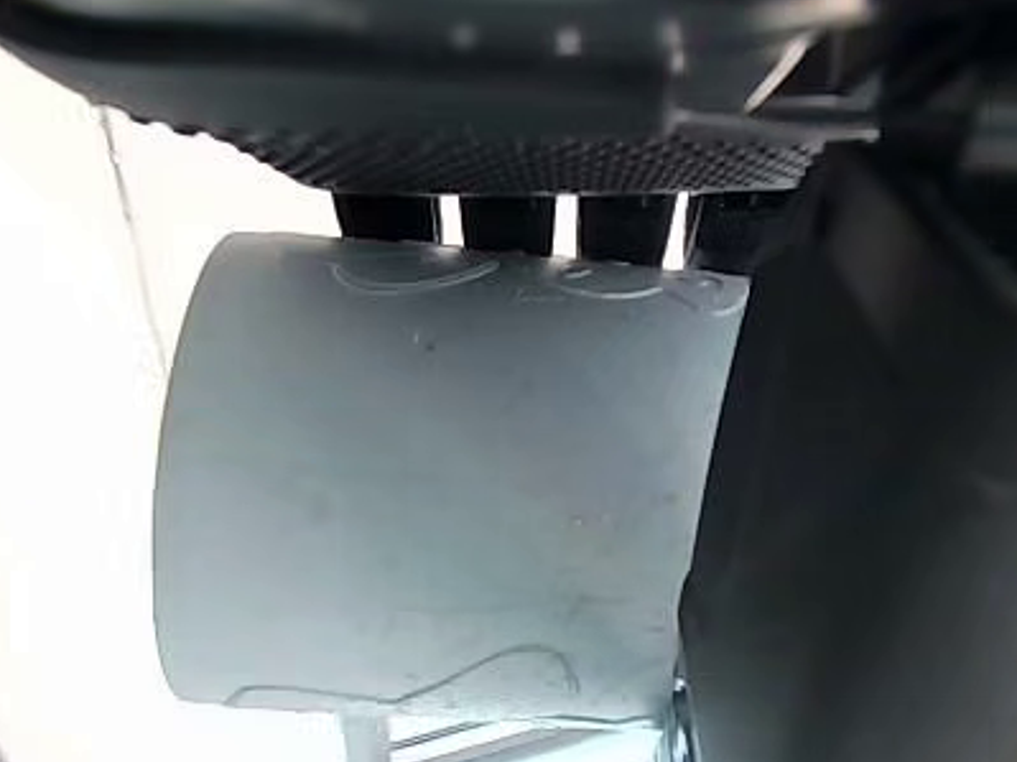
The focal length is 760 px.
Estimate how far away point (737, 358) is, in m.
0.063
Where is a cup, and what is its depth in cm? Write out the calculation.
Location: (437, 482)
Opposite edges: (420, 715), (462, 253)
Span in pixels = sqrt((462 - 420)^2 + (715 - 253)^2) = 464 px
True span ≈ 5.5 cm
Distance from the camera = focal length * true span / span in pixels = 760 * 5.5 / 464 = 9.0 cm
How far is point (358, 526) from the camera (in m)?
0.084
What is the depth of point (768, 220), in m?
0.099
